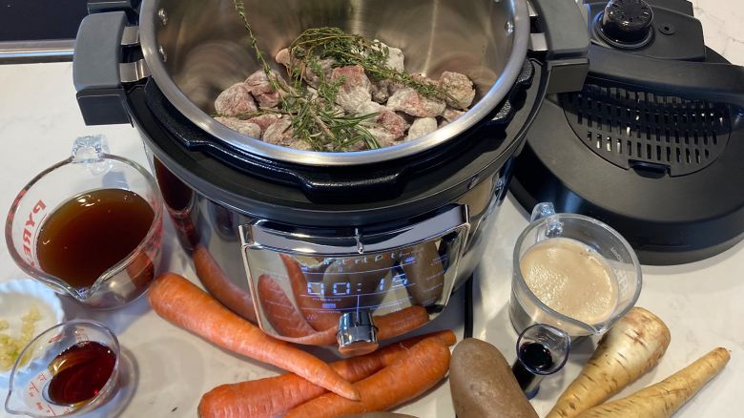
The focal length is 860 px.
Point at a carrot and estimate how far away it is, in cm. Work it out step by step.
Location: (236, 332)
Edge pixels: (150, 288), (358, 395)
Size in pixels = sqrt((358 - 150)^2 + (395 - 288)^2) = 234 px
Actual size: about 17.4 cm
Depth = focal length * actual size / size in pixels = 860 * 17.4 / 234 = 63.9 cm
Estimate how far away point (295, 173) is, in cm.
49.2
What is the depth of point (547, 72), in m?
0.540
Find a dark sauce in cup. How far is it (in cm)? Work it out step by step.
Location: (93, 234)
Edge pixels: (40, 266), (146, 201)
Size in pixels = sqrt((146 - 40)^2 + (266 - 201)^2) = 124 px
Actual size: about 9.3 cm
Depth = focal length * actual size / size in pixels = 860 * 9.3 / 124 = 64.5 cm
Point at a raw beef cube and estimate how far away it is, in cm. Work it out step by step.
Location: (415, 103)
Edge pixels: (390, 97), (444, 109)
Size in pixels = sqrt((444 - 390)^2 + (109 - 97)^2) = 55 px
Actual size: about 3.9 cm
Depth = focal length * actual size / size in pixels = 860 * 3.9 / 55 = 61.0 cm
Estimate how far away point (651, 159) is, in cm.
65.9
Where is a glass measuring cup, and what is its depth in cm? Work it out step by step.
Location: (70, 187)
Edge pixels: (54, 164), (133, 298)
Size in pixels = sqrt((133 - 54)^2 + (298 - 164)^2) = 156 px
Actual size: about 11.7 cm
Depth = focal length * actual size / size in pixels = 860 * 11.7 / 156 = 64.5 cm
